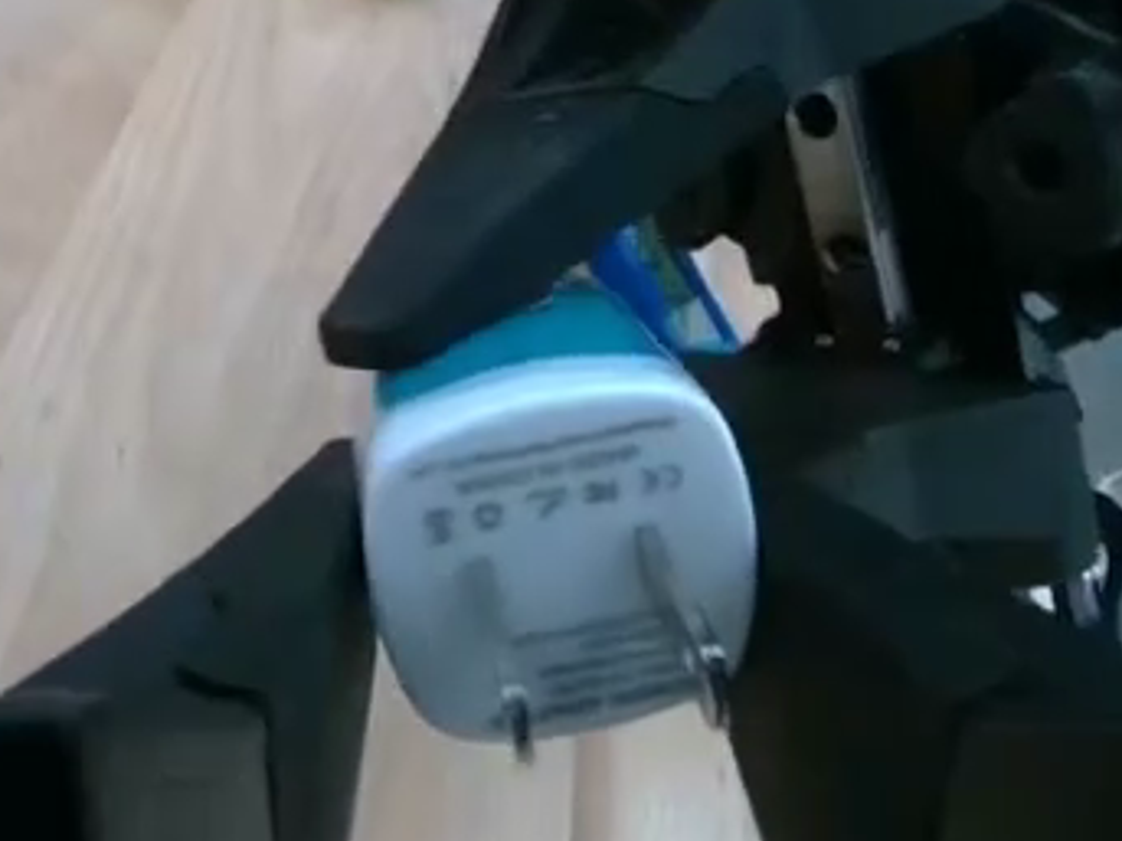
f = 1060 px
Quick check: width of the teal-and-white plug adapter at <557, 492>, in meters?
=> around 0.029 m
Length of the straight line joining the teal-and-white plug adapter at <557, 492> and the prongs at <662, 584>, in meters?
=> around 0.011 m
Guess how far the prongs at <662, 584> is from the lens. (Unit: meters)
=> around 0.081 m
